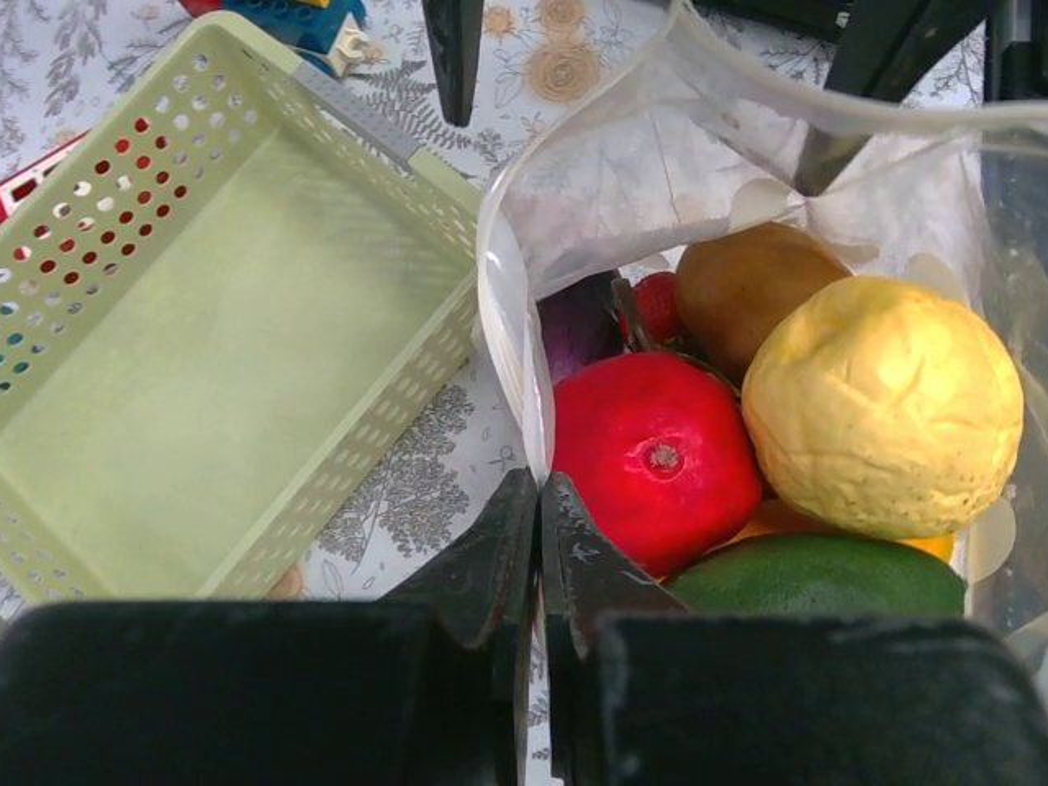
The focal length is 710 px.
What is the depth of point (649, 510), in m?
0.19
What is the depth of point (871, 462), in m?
0.17
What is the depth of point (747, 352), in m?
0.23
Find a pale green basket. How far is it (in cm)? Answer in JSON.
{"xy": [143, 397], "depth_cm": 40.5}
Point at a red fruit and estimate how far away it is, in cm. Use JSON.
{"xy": [654, 449], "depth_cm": 19.4}
